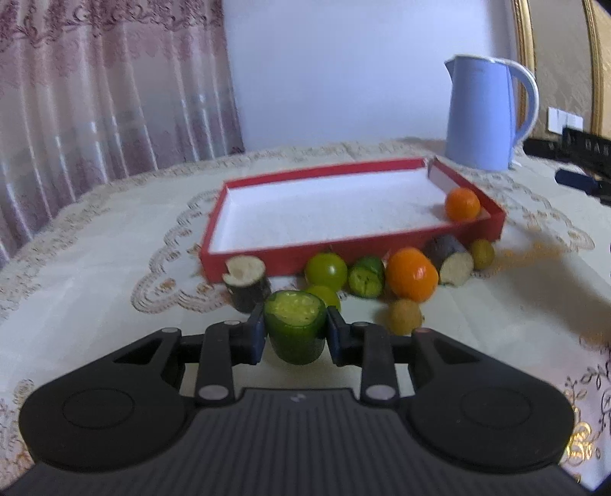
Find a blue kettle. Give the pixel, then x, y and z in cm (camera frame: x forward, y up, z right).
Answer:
(485, 114), at (41.5, 24.3, 35.5)

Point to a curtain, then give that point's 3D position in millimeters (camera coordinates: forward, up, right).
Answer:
(95, 95), at (645, 469, -647)

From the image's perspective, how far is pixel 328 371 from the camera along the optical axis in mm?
170

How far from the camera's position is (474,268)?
231 mm

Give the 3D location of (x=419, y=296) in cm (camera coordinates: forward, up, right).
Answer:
(19.2, -4.0, 8.8)

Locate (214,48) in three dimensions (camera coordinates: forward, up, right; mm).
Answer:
(1063, 902, -392)

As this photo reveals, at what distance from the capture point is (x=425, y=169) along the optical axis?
1.336ft

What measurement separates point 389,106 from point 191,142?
33.12 inches

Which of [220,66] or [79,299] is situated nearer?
[79,299]

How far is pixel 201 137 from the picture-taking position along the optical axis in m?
1.160

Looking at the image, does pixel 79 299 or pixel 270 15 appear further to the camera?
pixel 270 15

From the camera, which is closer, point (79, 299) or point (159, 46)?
point (79, 299)

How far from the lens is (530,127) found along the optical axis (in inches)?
15.12

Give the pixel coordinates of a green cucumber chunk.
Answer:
(294,327)

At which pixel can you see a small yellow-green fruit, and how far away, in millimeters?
(482,254), 221 millimeters

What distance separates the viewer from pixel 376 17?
0.816 m

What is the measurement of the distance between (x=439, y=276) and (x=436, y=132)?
1014 millimetres

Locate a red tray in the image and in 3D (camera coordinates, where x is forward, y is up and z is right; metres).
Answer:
(267,260), at (0.240, -0.015, -0.026)

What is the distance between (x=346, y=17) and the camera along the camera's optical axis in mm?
855

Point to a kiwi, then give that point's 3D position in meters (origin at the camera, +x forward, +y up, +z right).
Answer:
(404, 320), at (0.178, -0.053, 0.072)

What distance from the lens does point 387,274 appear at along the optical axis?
0.207 m

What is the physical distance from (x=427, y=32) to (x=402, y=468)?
1206mm

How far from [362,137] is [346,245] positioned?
1.027m
